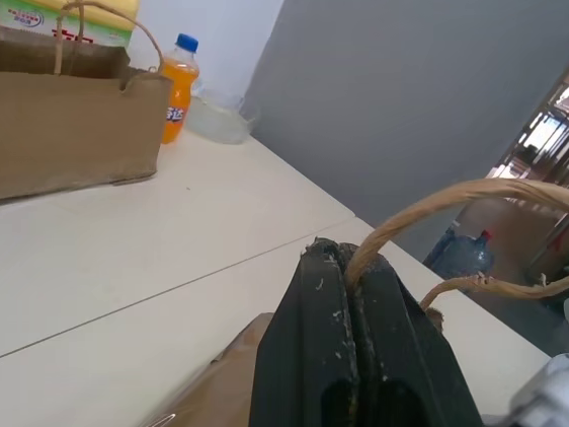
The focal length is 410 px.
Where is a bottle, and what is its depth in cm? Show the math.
Location: (180, 69)
Edges: (180, 129), (181, 34)
Apparent span = √((181 − 180)² + (129 − 34)²) = 95 px
Physical span ≈ 13.3 cm
Distance = focal length × physical span ÷ apparent span = 410 × 13.3 ÷ 95 = 57.4 cm
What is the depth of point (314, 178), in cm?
85.5
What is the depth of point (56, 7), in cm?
40.1
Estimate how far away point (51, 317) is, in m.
0.288
